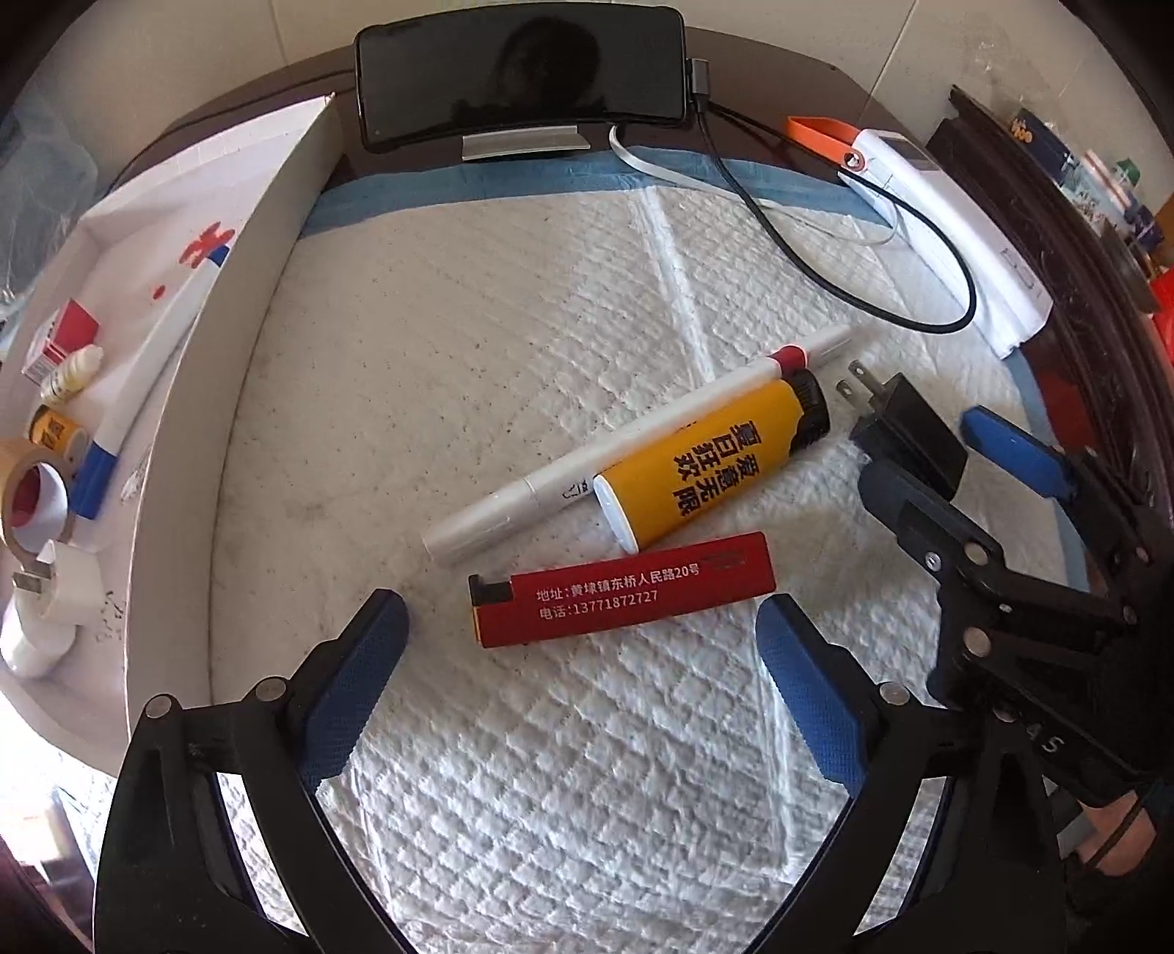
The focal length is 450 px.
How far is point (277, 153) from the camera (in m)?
0.161
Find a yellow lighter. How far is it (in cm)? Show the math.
Position in the image: (682, 475)
Opposite edges: (695, 422), (736, 492)
Span in the image = √((736 - 695)² + (492 - 422)²) = 81 px
True span ≈ 2.2 cm
Depth = focal length · true span / span in the image = 450 · 2.2 / 81 = 12.2 cm
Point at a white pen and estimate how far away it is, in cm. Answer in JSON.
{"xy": [556, 485], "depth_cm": 12.0}
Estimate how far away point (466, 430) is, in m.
0.130
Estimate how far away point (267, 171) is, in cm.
16.9
